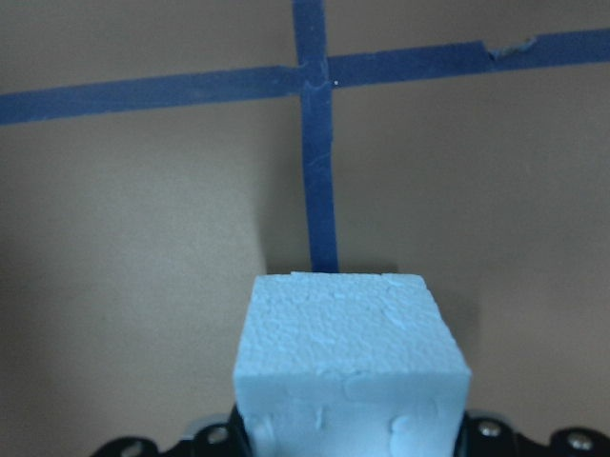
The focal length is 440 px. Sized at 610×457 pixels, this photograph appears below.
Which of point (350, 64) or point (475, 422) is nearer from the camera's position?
point (475, 422)

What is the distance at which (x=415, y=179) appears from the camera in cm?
15.2

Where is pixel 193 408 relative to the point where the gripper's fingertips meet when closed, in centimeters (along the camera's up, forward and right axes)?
(-1.8, 2.6, -6.0)

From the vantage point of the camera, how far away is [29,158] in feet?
0.502

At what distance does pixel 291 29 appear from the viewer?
13.7cm

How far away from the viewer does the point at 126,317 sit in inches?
6.78

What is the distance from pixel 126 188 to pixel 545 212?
0.148 meters

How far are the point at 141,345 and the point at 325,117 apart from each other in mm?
115

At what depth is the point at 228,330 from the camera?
0.567ft

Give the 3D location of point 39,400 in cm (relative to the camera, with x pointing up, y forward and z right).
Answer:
(-7.5, 18.7, -11.6)

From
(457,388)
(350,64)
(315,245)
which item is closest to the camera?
(457,388)

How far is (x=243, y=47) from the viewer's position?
0.139m

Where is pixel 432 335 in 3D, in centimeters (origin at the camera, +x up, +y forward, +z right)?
(-3.0, 12.1, 3.3)

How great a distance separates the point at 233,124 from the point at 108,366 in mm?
113

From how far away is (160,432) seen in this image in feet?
0.624

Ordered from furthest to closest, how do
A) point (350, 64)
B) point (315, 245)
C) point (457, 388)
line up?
point (315, 245), point (350, 64), point (457, 388)

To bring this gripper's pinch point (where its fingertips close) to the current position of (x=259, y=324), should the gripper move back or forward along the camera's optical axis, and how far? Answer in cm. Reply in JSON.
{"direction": "back", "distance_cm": 2.9}

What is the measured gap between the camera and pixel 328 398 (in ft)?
0.364

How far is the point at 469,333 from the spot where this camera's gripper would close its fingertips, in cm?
5.5

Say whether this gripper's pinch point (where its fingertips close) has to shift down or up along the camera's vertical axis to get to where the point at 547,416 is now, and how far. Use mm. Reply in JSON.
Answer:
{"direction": "down", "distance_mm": 20}

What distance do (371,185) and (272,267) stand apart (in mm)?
47

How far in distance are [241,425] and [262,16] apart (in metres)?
0.118

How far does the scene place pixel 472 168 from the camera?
0.150 m

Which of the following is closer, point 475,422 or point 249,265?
point 475,422

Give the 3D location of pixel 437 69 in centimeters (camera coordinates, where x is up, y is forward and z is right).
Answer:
(5.0, 14.0, 4.0)
